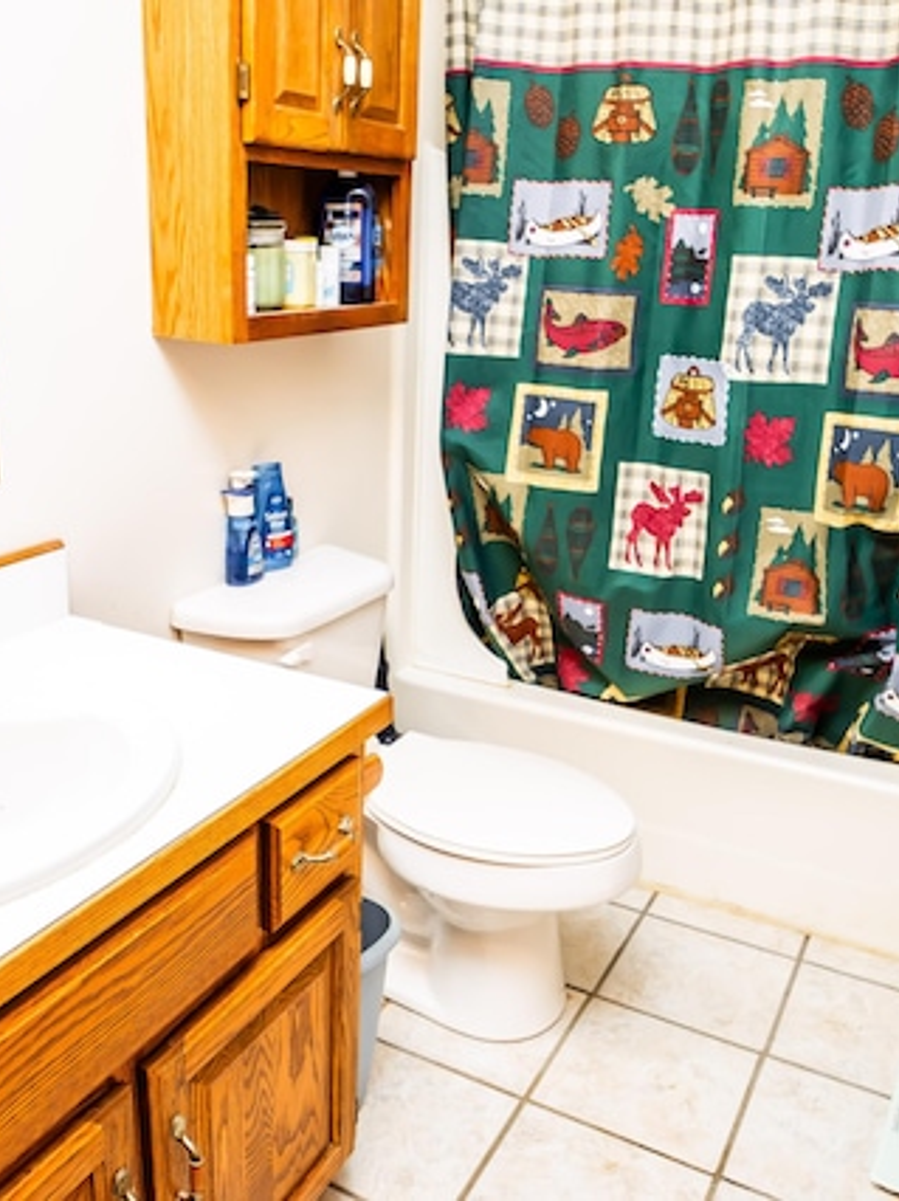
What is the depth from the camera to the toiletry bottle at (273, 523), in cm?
194.7
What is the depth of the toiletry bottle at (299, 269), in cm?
177.4
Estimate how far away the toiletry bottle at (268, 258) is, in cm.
172.0
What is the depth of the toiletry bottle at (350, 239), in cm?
188.2
